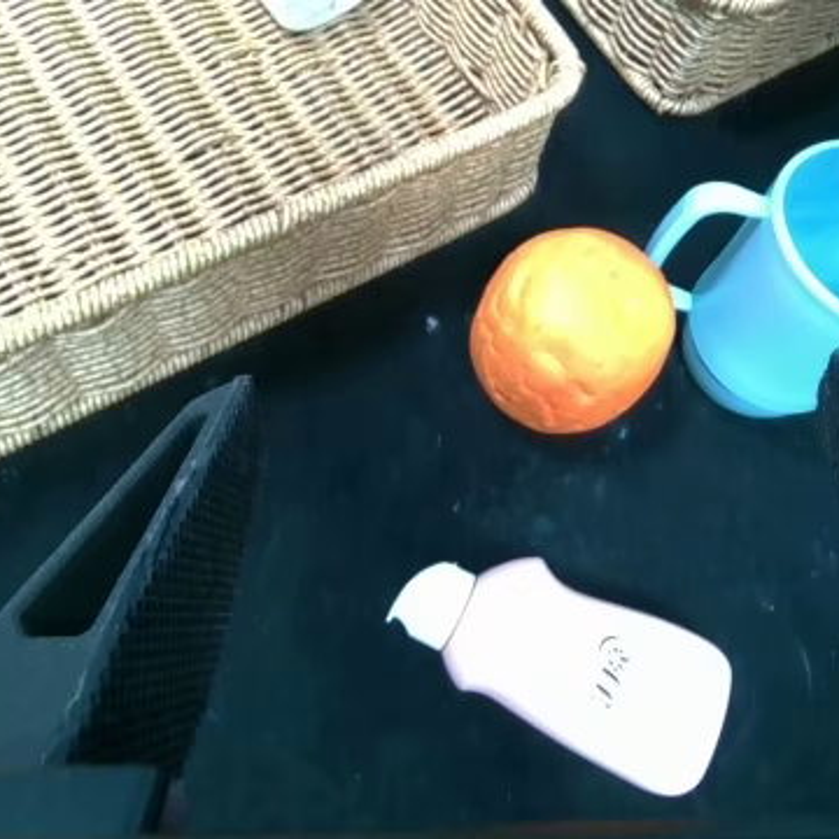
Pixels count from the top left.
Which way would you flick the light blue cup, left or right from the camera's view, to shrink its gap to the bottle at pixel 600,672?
left
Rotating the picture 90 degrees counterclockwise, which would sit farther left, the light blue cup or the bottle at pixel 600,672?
the light blue cup
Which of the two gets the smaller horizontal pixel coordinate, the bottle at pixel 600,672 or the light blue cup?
the bottle
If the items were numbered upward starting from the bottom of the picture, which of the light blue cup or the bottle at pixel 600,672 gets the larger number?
the light blue cup
